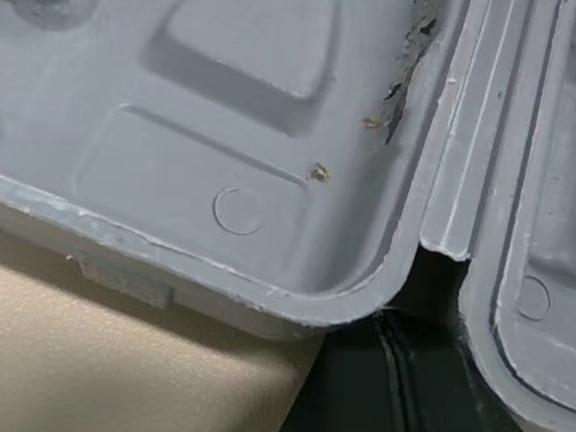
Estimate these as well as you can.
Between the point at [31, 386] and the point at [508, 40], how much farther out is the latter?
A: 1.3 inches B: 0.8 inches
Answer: B
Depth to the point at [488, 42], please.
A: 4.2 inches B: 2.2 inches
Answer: A
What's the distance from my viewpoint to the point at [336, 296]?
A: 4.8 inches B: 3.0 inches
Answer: B
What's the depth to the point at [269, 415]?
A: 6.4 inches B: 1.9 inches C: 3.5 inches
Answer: C
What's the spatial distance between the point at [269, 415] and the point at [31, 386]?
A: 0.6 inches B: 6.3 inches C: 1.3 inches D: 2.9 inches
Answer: C
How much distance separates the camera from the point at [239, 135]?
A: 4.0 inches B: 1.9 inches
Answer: A
